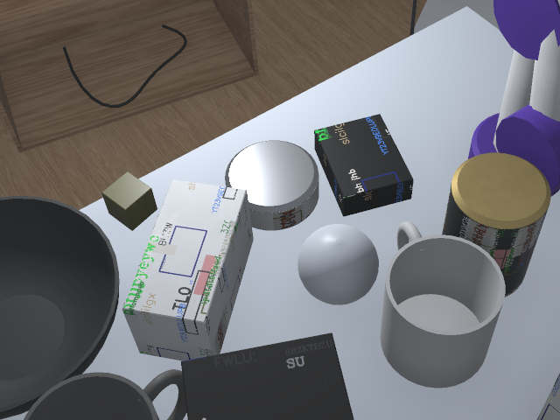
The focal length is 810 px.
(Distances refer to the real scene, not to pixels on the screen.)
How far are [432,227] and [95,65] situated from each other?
1.285 m

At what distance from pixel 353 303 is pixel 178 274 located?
0.156 m

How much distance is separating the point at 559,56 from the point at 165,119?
1.233m

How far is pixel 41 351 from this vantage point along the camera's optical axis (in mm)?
668

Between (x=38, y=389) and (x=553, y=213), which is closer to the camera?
(x=38, y=389)

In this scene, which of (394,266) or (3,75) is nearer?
(394,266)

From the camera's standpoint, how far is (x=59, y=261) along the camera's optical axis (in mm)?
704

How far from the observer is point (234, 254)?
2.177ft

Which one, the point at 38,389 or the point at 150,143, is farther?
the point at 150,143

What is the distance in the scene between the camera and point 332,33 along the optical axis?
6.143 ft

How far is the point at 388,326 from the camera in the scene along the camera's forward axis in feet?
2.019

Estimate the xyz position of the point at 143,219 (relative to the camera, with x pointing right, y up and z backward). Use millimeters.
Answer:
(-125, -8, -747)

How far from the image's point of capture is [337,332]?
26.32 inches

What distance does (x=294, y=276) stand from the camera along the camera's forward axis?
0.705 meters

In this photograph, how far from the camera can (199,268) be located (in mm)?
627

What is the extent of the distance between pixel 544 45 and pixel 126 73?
1.345 m

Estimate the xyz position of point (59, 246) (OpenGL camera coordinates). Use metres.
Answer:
(-0.190, -0.031, -0.702)

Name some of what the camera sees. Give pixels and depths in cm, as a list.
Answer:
- can (276, 183): 72.3 cm
- cube (129, 200): 72.4 cm
- box (190, 271): 62.6 cm
